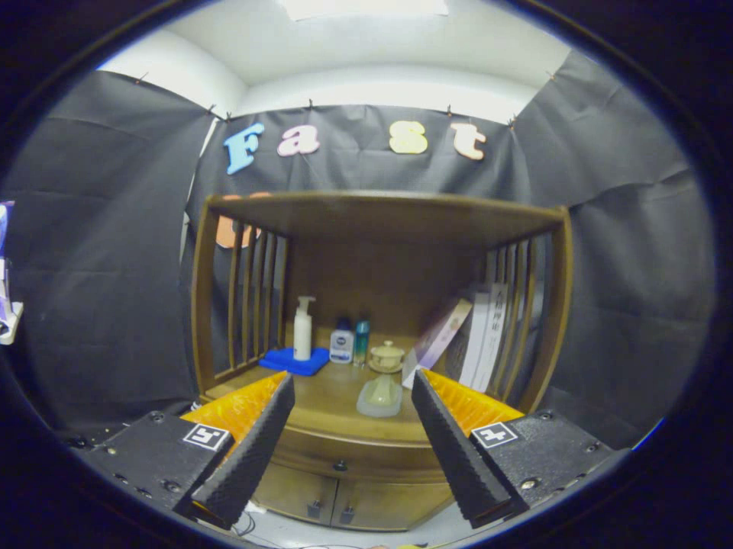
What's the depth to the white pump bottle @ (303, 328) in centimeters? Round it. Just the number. 58
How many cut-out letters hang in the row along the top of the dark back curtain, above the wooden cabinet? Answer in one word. Four
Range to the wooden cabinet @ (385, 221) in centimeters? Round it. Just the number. 42
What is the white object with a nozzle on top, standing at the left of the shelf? It is a pump bottle.
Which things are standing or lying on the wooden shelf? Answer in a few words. Bottles, a blue cloth, a lidded pot, a clear dish and books
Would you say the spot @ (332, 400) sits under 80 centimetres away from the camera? yes
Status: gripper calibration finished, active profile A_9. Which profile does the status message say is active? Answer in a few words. Profile A_9
